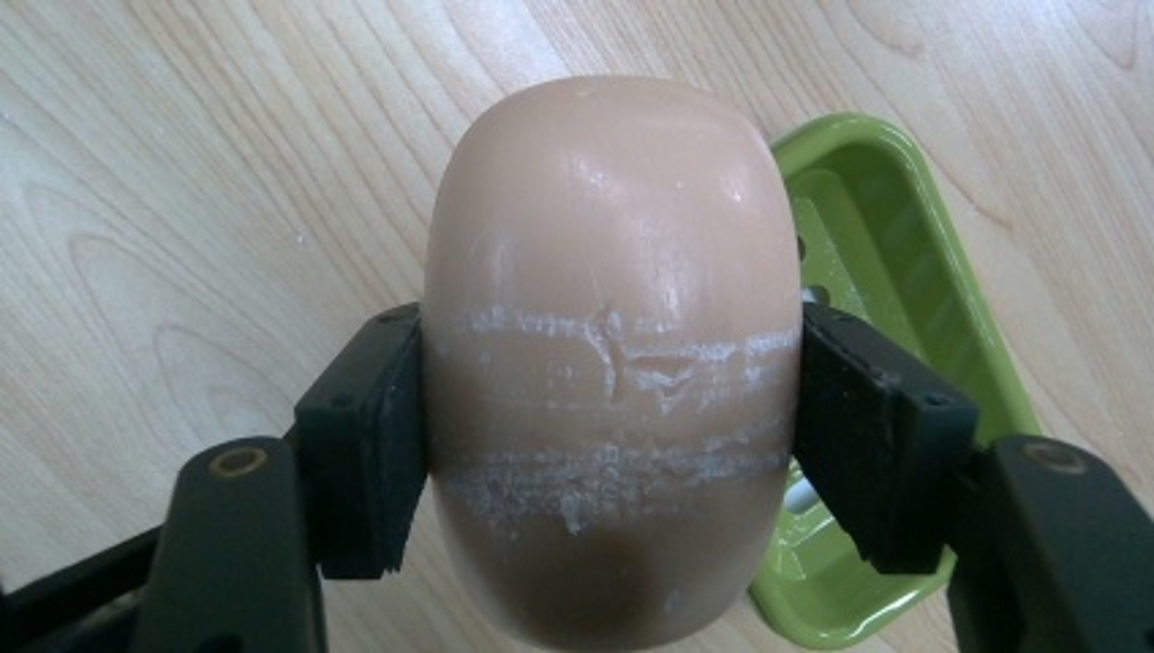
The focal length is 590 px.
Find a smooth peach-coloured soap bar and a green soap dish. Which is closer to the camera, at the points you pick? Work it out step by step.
Smooth peach-coloured soap bar: at (611, 327), depth ~ 7.1 cm
Green soap dish: at (883, 257), depth ~ 16.7 cm
Compare the depths: 7.1 < 16.7
Answer: smooth peach-coloured soap bar
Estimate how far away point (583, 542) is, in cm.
7.7
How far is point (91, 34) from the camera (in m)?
0.144
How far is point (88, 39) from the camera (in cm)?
14.4
